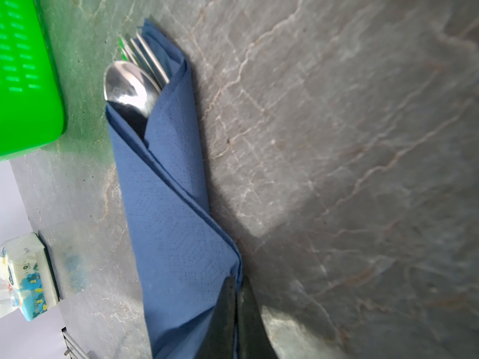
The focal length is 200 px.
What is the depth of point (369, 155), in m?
0.06
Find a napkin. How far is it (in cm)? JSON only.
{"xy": [187, 255], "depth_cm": 10.2}
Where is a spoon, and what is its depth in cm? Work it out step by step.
Location: (131, 89)
Endpoints: (121, 106), (139, 67)
Apparent size = sqrt((139 - 121)**2 + (106 - 67)**2) = 43 px
Actual size ~ 2.0 cm
Depth = focal length * actual size / apparent size = 200 * 2.0 / 43 = 9.3 cm
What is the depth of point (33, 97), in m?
0.17
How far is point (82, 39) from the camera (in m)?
0.15
